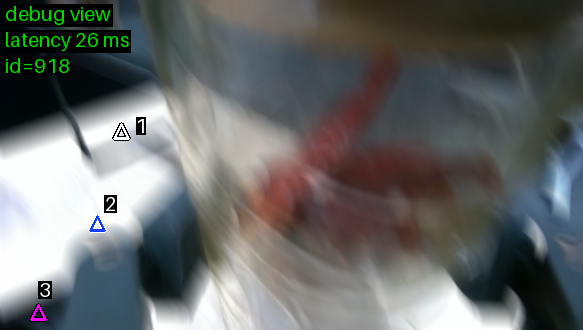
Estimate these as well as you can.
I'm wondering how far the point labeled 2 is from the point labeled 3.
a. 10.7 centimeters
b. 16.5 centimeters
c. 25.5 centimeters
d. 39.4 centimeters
d.

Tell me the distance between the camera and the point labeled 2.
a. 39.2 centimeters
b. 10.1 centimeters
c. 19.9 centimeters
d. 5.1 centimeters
a.

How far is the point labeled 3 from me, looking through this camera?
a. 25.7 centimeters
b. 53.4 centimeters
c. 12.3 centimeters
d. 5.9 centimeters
d.

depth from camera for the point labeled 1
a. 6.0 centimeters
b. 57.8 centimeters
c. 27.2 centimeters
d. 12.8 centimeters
b.

